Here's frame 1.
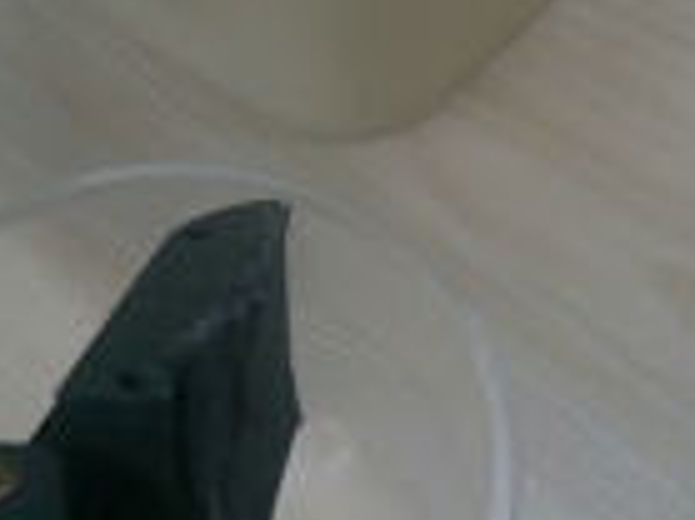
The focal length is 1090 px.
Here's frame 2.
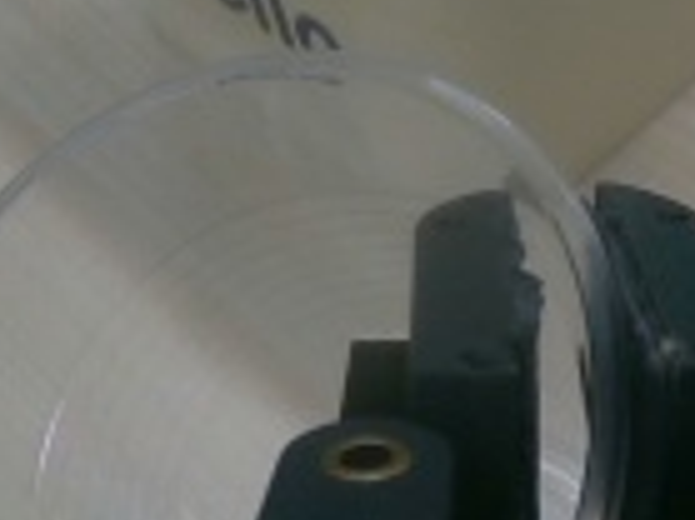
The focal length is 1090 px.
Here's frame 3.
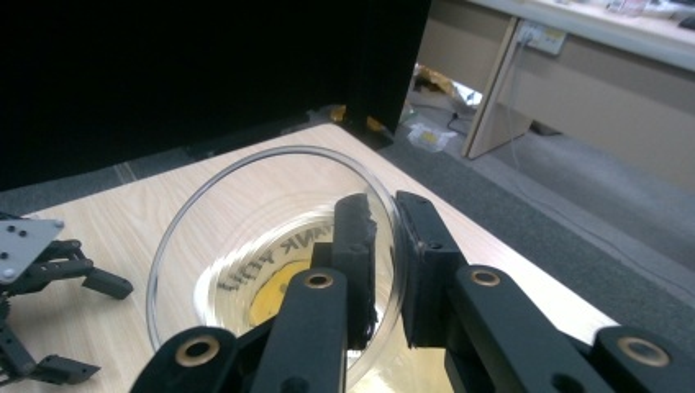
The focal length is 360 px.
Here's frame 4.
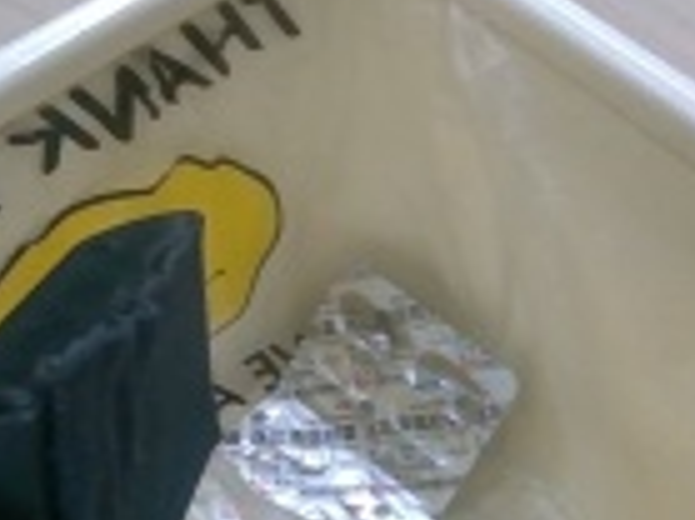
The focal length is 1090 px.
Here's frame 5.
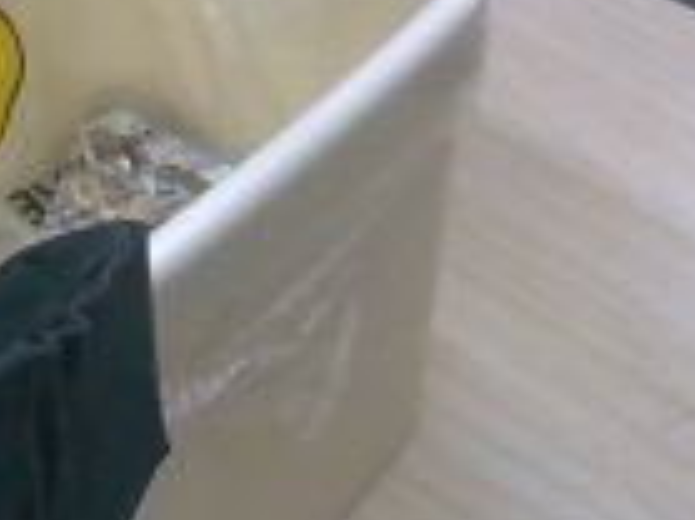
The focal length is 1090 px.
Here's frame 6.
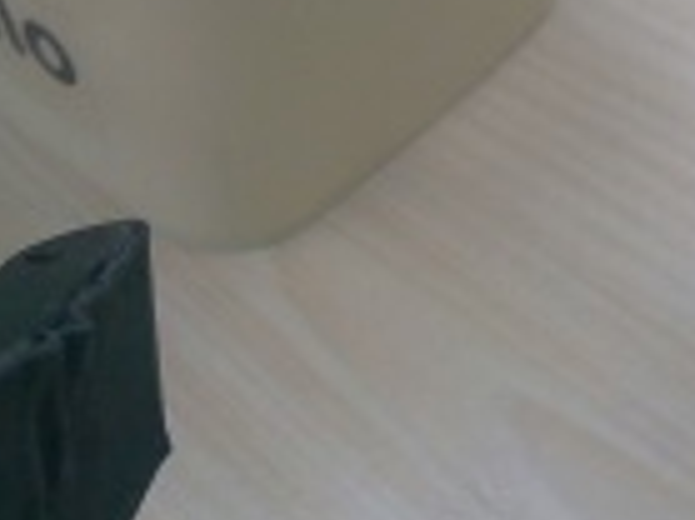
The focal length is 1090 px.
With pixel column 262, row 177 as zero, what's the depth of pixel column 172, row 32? About -0.037 m.
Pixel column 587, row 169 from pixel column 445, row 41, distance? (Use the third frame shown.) Estimated: 0.982 m.
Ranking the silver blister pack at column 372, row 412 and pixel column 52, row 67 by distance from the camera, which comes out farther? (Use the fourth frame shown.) I'd go with the silver blister pack at column 372, row 412.
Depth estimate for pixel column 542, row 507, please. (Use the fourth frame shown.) Roughly 0.278 m from the viewpoint.
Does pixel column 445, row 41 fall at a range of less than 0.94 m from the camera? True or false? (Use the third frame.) False
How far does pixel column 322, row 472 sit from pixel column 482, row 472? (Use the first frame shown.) Roughly 0.029 m in a straight line.
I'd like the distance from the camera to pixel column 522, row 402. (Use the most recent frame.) It's roughly 0.226 m from the lens.
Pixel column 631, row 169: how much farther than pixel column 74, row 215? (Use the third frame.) Pixel column 631, row 169 is 1.423 m farther back.
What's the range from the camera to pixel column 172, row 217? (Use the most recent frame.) Maybe 0.242 m.
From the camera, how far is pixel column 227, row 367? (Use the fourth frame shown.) About 0.289 m from the camera.
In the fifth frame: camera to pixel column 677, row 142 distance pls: Estimated at 0.393 m.
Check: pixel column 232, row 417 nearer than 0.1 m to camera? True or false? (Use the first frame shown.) True
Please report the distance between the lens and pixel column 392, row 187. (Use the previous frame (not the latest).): 0.210 m.
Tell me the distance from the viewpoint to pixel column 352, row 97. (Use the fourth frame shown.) Roughly 0.245 m.
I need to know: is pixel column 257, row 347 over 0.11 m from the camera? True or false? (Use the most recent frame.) True
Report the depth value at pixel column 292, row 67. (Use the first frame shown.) Somewhere near 0.225 m.
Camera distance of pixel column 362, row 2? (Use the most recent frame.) About 0.212 m from the camera.
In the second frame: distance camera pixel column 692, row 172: It's 0.259 m away.
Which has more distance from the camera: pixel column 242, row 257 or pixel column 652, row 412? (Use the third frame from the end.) Pixel column 242, row 257.
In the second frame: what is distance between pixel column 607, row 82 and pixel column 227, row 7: ~0.090 m
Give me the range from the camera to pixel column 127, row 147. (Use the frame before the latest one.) Around 0.335 m.
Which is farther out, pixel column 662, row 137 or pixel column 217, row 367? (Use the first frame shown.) Pixel column 662, row 137 is the more distant one.
